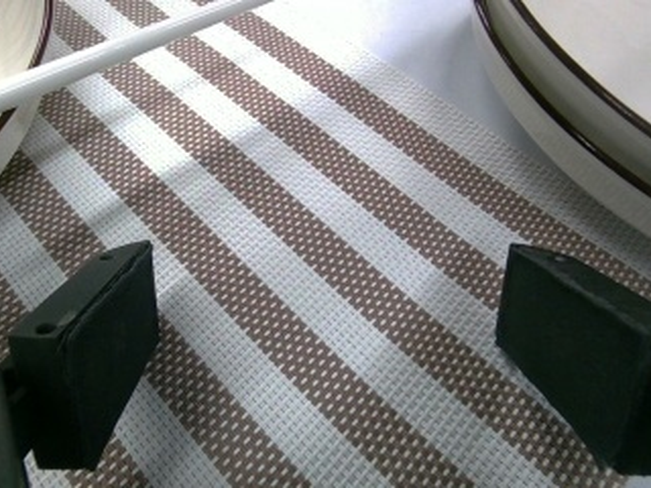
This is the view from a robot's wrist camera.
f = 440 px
Query: Point (550,228) and point (289,70): how much farther off is the second one, in mm? Just the number.
Result: 22
Query: Would the striped placemat at (296,253) be more than 90 millimeters from the camera in this shot? Return a boolean.
Result: true
Query: distance from camera to point (300,423), in mm? Just the number.
Result: 91
